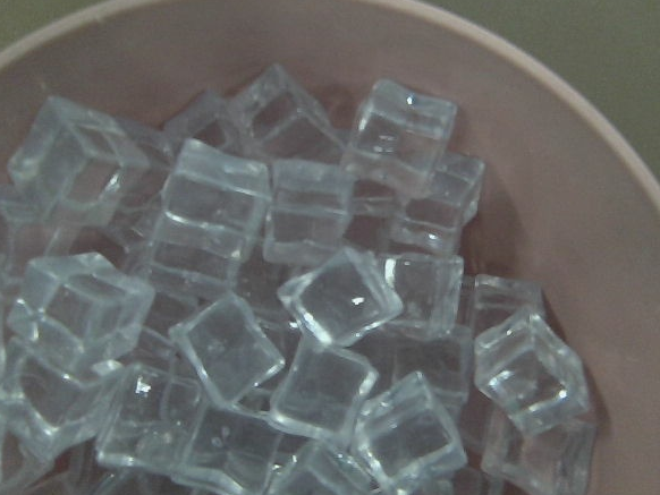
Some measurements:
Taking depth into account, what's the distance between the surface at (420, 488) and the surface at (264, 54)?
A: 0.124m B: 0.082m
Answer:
A
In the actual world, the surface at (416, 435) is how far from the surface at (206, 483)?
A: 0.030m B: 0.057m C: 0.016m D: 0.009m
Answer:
B
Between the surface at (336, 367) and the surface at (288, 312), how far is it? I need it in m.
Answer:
0.020m
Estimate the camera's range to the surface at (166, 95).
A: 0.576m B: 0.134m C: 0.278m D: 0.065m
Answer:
B
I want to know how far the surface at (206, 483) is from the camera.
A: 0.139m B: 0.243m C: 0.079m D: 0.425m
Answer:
A
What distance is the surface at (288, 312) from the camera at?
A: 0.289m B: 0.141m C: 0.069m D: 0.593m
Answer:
B
